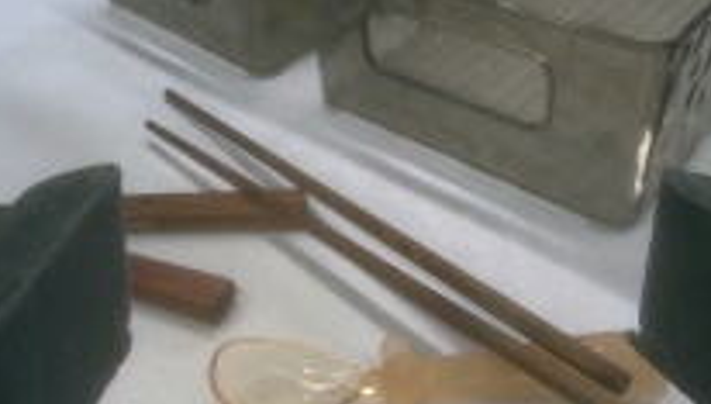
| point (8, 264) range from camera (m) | 0.069 |
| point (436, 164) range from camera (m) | 0.312 |
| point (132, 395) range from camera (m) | 0.232 |
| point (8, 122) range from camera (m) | 0.354 |
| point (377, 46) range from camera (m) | 0.315 |
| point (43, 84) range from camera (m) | 0.378 |
